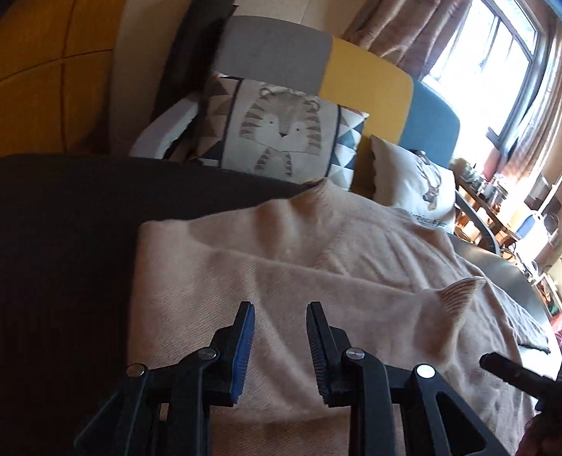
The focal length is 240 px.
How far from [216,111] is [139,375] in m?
0.70

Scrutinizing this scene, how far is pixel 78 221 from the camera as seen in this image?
0.20 meters

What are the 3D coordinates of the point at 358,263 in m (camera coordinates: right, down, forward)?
(0.084, 0.038, 0.248)

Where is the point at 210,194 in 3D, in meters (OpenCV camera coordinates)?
(-0.087, -0.043, 0.288)

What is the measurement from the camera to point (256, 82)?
63.5 cm

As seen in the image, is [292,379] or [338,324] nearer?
[292,379]

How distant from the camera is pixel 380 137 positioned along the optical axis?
814 millimetres

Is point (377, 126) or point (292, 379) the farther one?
point (377, 126)

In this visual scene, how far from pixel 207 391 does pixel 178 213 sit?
217 mm

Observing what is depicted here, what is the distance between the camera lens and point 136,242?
20.4 centimetres

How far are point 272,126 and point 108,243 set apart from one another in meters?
0.57

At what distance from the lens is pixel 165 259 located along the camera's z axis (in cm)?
17.2

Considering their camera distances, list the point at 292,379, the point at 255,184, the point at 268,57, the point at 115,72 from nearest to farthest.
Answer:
the point at 292,379, the point at 255,184, the point at 268,57, the point at 115,72

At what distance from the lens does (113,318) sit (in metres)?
0.14

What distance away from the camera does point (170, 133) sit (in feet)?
1.42

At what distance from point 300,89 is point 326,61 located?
0.15m

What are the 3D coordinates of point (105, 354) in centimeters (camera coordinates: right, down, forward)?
(-13.0, 9.1, 12.2)

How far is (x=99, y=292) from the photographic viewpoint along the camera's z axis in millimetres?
154

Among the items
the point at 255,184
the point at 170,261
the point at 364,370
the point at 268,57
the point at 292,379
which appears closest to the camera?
the point at 364,370

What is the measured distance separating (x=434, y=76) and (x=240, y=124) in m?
1.17

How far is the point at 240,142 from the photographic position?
25.43 inches

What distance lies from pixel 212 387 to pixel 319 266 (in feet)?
0.58

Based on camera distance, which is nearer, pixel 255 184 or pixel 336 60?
pixel 255 184
